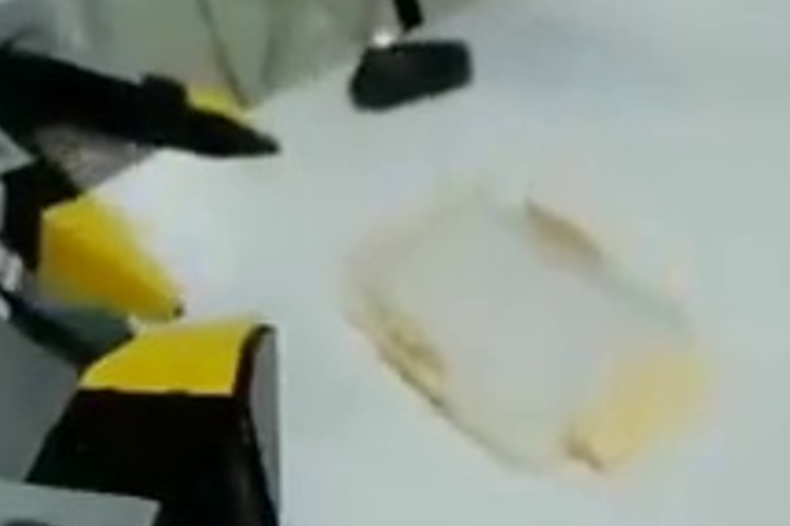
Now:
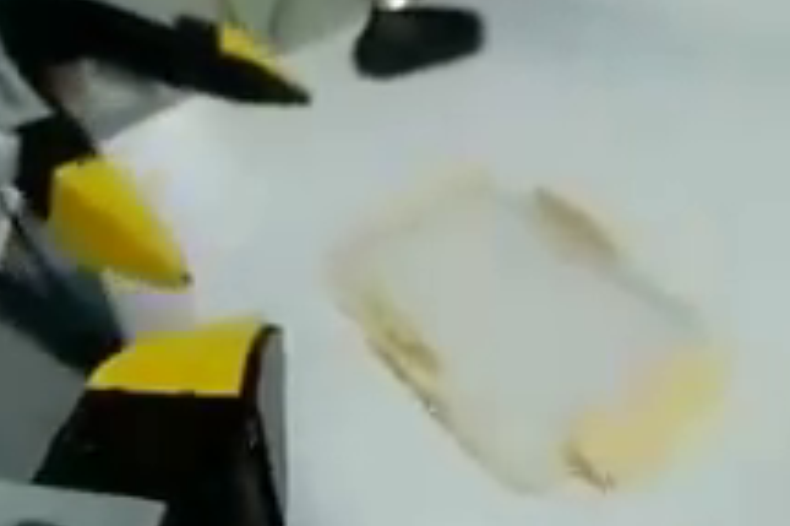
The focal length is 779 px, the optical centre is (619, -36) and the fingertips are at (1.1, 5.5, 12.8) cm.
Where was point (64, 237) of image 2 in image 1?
[55, 284]
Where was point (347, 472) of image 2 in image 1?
[346, 471]
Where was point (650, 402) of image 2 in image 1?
[641, 393]
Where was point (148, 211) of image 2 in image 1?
[140, 248]
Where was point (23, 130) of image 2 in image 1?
[8, 177]
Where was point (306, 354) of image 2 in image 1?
[306, 359]
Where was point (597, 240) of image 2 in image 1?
[584, 247]
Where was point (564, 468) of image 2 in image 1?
[563, 454]
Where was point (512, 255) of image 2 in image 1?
[506, 264]
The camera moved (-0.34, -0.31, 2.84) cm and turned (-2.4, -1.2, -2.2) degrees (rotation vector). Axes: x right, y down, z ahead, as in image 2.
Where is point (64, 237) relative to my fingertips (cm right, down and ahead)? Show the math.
In image 1: (55, 284)
Lens distortion: too large to triangulate
Depth ≈ 18.5 cm
Right of the camera ≈ -17.2 cm
Down from the camera ≈ 8.4 cm
Offset = (right, down, depth) − fingertips = (-17.2, 8.4, 18.5) − (1.1, 5.5, 12.8) = (-18.3, 2.9, 5.7) cm
Between the fingers? no
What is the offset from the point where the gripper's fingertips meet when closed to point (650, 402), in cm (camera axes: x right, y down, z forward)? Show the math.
In image 1: (641, 393)
Lens distortion: noticeable, but triangulation still works here
With the camera's turn undone = (641, 393) rotated by (2.4, 1.2, 2.2) degrees = (641, 352)
Disparity in y = 352 − 402 = -50 px
Pixels from centre = 352 − (-36) = 388 px
Depth = (focal length × move down − pixels from centre × move ahead) ÷ disparity = (779 × (-0.31) − 388 × 2.84) ÷ (-50) = (-241.49 − 1101.92) ÷ (-50) = -1343.41 ÷ (-50) = 26.9 cm
Right of the camera ≈ 1.2 cm
Down from the camera ≈ 17.1 cm
Offset = (right, down, depth) − fingertips = (1.2, 17.1, 26.9) − (1.1, 5.5, 12.8) = (0.1, 11.6, 14.1) cm
Between the fingers? no
